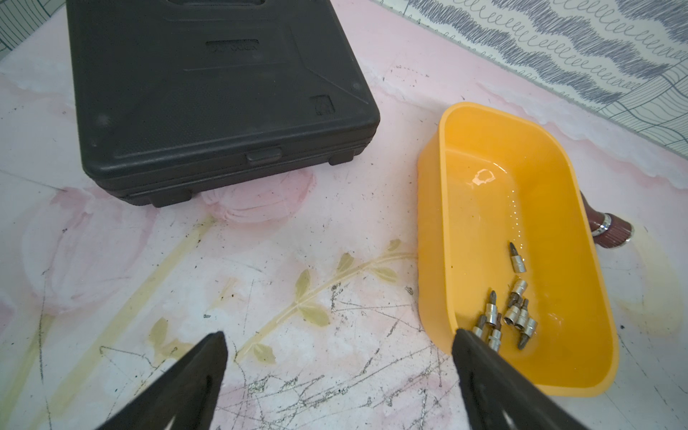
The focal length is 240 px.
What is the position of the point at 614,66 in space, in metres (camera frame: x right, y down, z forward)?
(0.452, -0.219, 0.396)

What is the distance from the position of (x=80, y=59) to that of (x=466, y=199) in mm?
372

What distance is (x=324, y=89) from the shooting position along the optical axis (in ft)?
0.711

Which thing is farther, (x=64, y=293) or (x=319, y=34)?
(x=319, y=34)

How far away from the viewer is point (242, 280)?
21.1 cm

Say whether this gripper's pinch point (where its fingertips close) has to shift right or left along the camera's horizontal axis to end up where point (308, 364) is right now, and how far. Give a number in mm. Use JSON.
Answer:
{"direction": "left", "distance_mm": 26}

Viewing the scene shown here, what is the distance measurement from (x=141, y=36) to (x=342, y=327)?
27.9cm

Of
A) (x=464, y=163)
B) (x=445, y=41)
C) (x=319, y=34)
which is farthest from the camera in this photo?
(x=445, y=41)

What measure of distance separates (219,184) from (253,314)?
0.110 metres

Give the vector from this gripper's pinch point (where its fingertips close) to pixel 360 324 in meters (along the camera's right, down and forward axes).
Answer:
(0.019, 0.048, 0.127)

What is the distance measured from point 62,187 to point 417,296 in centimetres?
32.7

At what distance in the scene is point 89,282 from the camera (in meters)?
0.185

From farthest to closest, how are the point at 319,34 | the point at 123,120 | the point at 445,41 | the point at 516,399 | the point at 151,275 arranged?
1. the point at 445,41
2. the point at 319,34
3. the point at 151,275
4. the point at 123,120
5. the point at 516,399

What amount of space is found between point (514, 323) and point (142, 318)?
0.337 m

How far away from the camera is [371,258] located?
0.245 m

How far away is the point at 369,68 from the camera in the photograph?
1.092ft

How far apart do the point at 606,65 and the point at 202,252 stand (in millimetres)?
644

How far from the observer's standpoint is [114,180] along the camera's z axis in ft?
0.533

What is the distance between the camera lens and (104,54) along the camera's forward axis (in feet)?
0.585

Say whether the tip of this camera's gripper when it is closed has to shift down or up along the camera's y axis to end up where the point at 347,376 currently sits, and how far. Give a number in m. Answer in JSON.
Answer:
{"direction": "down", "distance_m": 0.083}

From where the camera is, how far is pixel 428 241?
230 millimetres

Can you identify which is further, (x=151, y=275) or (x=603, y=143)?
(x=603, y=143)

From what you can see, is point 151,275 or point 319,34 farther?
point 319,34

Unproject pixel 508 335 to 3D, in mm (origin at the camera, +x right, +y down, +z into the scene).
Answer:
(175, 122, 249)

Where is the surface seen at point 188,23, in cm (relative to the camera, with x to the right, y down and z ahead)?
(-12.8, -14.8, 20.5)

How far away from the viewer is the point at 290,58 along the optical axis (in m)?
0.219

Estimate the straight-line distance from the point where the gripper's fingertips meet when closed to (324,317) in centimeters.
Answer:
12.8
